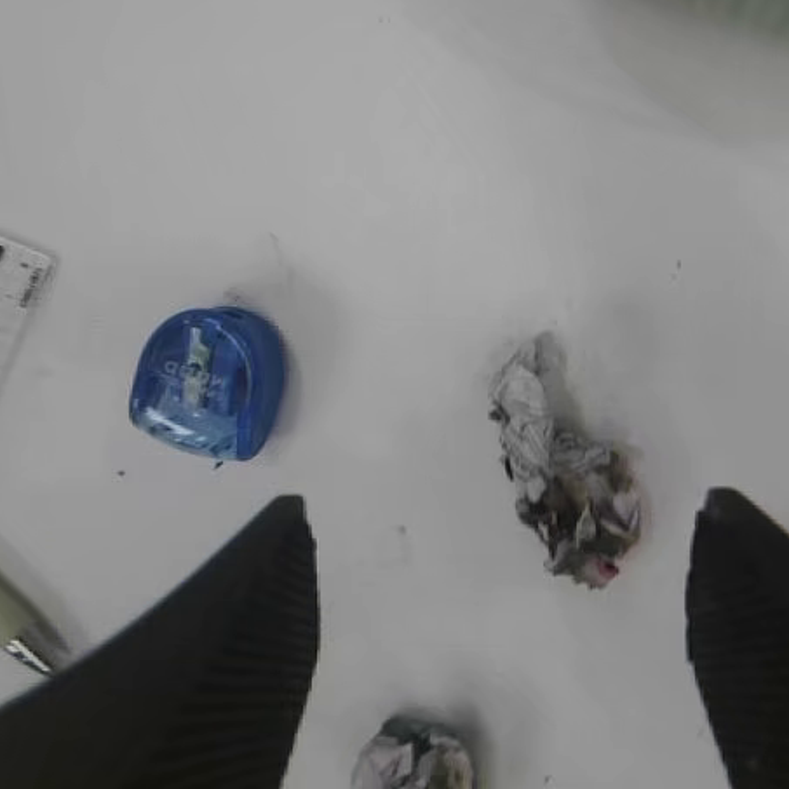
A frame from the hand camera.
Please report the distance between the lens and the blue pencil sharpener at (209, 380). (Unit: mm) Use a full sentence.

Looking through the camera, the blue pencil sharpener at (209, 380) is about 229 mm away.

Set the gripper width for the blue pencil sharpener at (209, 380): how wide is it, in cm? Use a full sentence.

To grasp the blue pencil sharpener at (209, 380), the gripper must open about 3.8 cm.

